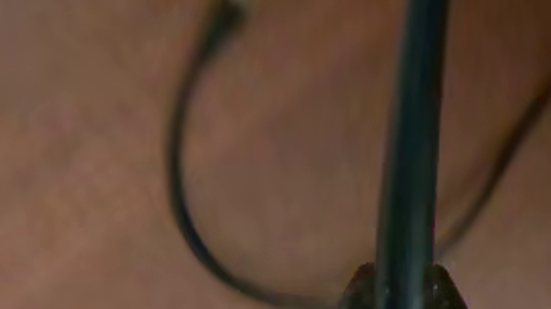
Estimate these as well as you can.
- i need the depth for the spot at <210, 35>
- 34.6 centimetres
- What is the depth value of the spot at <104, 200>?
- 32.7 centimetres
- Could you estimate how far the spot at <330, 212> is from the camera?
- 32.2 centimetres
- Camera distance of the spot at <249, 98>?
- 33.8 centimetres
- Is the spot at <464, 55> less than 14 centimetres from the camera?
- nope
- From where this photo was taken, how far away is the spot at <529, 5>?
- 34.6 centimetres
- Estimate the camera's range to the spot at <366, 31>.
- 34.5 centimetres
